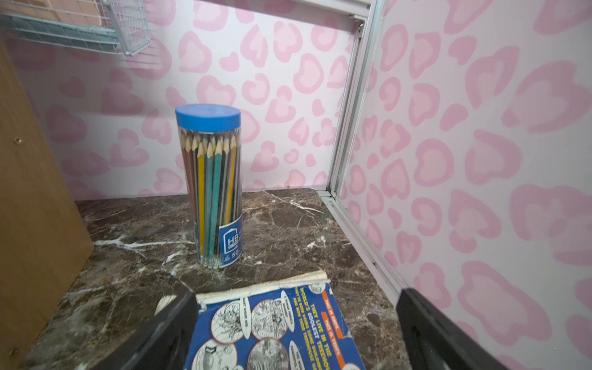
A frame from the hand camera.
Q1. Could you estimate how far the point at column 208, row 220 is from the camera (m)? Round it.
A1. 0.26

Q2. Depth of the point at column 261, row 341 from the viewer (m)? Round it.
A2. 0.20

Q3. Which is farther away in this picture, the point at column 393, row 244 or the point at column 536, row 299?
A3. point at column 393, row 244

